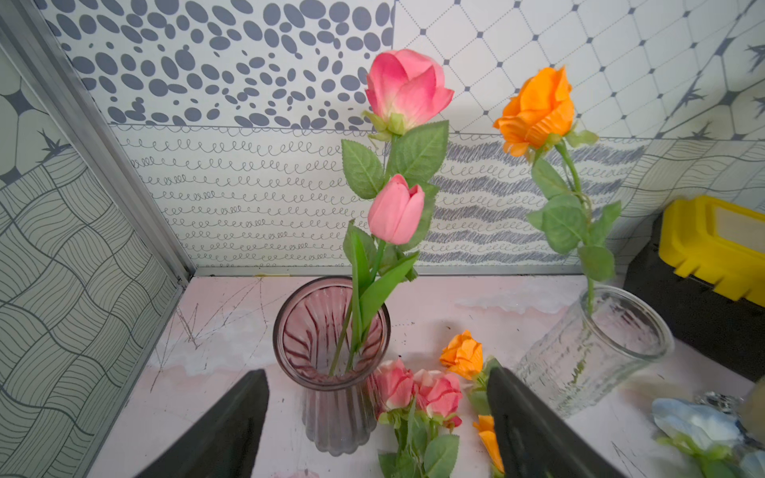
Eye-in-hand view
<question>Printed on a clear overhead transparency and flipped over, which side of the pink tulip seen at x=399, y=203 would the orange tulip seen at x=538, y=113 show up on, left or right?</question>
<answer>left</answer>
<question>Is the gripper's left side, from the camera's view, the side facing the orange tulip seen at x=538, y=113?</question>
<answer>no</answer>
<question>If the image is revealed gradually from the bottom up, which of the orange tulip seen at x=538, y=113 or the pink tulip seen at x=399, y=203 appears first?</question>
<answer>the pink tulip</answer>
